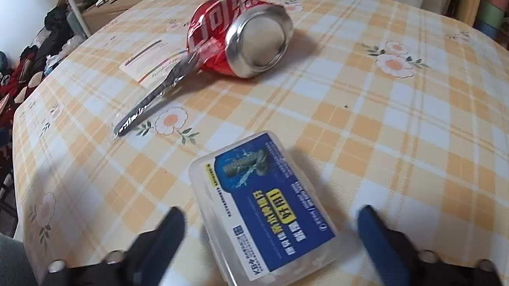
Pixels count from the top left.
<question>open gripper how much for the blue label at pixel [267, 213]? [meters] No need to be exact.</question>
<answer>About 0.03 meters.</answer>
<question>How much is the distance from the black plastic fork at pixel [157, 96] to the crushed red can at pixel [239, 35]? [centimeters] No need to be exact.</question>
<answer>That's roughly 9 centimeters.</answer>
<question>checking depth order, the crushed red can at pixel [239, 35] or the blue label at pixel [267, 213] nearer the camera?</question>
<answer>The blue label, by the look of it.</answer>
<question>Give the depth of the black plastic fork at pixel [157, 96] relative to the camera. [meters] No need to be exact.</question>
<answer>0.19 meters.</answer>
